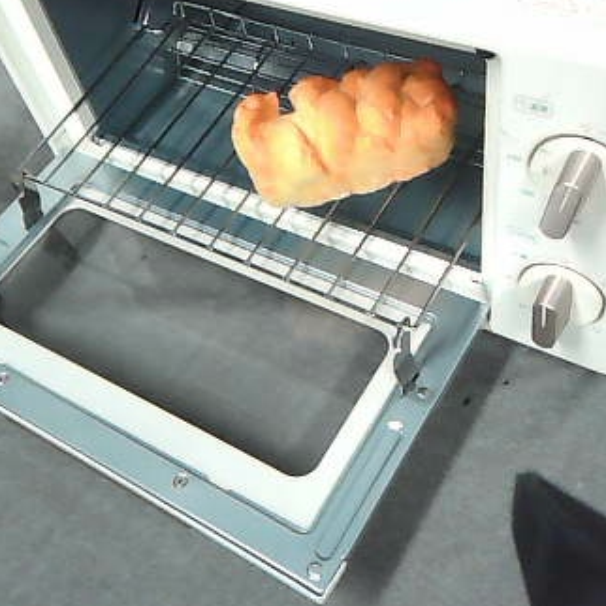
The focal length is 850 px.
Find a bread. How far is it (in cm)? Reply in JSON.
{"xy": [371, 128], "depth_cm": 40.3}
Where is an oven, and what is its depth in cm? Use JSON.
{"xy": [245, 358], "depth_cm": 47.9}
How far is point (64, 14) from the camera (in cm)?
48.2
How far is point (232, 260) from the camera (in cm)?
47.7
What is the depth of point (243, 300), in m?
0.504
